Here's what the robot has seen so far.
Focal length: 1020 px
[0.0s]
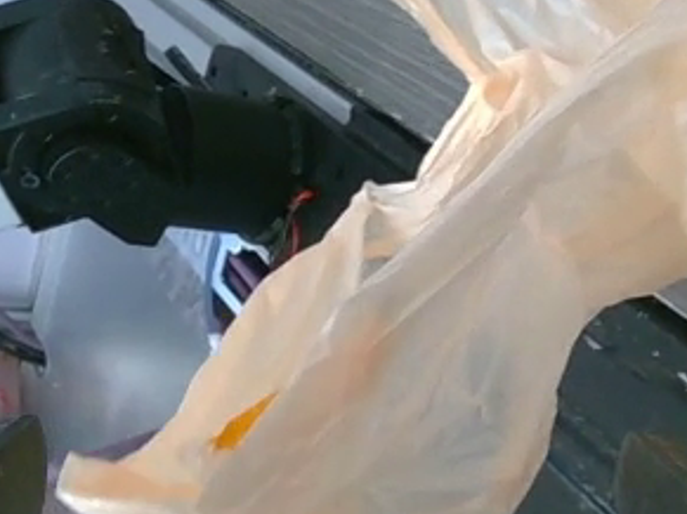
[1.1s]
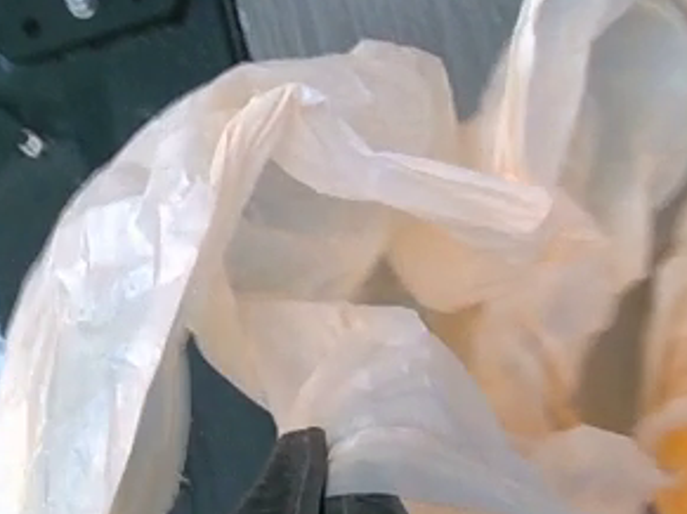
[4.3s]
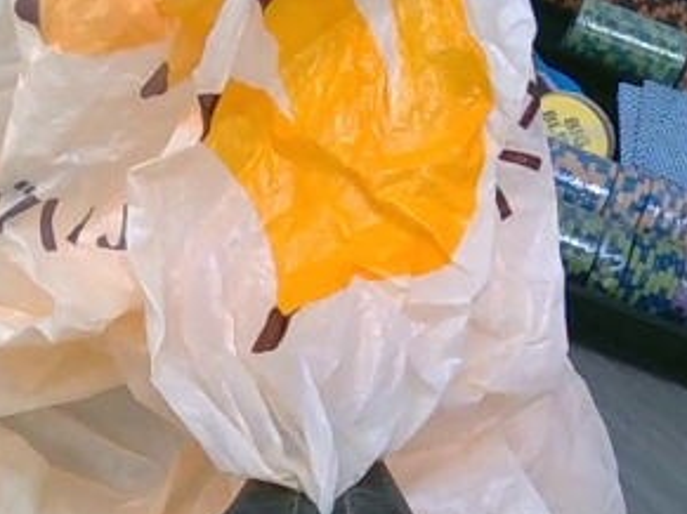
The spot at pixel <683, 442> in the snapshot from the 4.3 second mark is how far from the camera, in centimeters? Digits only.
45.2
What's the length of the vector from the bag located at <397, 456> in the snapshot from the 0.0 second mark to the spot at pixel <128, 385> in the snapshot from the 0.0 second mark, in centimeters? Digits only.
49.1
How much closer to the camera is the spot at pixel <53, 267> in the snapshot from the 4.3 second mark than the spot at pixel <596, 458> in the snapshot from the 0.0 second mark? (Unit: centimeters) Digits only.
18.5
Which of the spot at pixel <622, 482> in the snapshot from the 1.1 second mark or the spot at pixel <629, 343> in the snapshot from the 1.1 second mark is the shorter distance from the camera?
spot at pixel <622, 482> in the snapshot from the 1.1 second mark
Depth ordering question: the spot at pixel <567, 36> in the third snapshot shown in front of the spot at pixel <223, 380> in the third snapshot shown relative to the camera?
no
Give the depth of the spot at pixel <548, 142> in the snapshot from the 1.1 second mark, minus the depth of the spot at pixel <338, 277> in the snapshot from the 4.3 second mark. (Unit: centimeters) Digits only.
8.0
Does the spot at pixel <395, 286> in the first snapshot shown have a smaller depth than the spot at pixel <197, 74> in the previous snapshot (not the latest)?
yes
